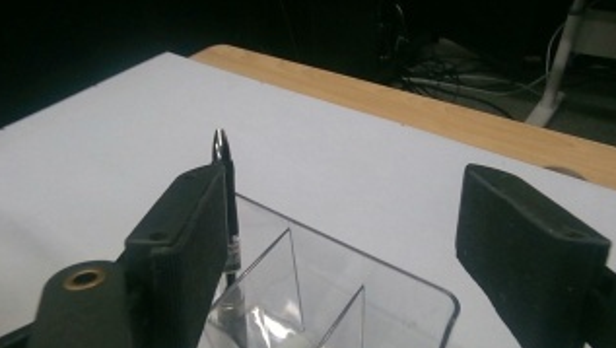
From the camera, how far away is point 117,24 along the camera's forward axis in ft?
3.52

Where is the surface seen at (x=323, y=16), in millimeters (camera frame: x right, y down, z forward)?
(58, -600, 1600)

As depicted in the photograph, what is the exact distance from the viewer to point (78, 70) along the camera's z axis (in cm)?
101.8

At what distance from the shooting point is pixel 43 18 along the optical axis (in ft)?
3.01

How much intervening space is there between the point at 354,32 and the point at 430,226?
55.33 inches

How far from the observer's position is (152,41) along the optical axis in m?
1.18

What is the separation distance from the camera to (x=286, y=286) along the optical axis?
0.22 meters

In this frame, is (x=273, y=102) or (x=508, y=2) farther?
(x=508, y=2)

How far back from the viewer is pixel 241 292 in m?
0.19

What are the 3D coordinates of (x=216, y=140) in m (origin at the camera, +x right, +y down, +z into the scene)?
(-0.045, -0.016, 0.209)

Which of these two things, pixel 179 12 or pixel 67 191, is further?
pixel 179 12

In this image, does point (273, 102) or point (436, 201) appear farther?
point (273, 102)

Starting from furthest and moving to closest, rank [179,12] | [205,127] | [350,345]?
[179,12] > [205,127] > [350,345]

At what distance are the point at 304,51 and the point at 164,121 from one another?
4.205 ft

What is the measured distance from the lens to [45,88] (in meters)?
0.96

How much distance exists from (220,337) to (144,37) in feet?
3.79

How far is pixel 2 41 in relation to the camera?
860mm

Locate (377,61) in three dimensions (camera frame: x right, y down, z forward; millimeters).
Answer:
(290, -470, 1759)

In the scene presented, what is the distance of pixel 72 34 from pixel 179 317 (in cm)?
112.1

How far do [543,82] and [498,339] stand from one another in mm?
1859

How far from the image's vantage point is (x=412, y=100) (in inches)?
20.67

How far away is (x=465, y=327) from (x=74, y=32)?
106.6 centimetres

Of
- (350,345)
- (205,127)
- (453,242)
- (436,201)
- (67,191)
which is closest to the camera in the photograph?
(350,345)
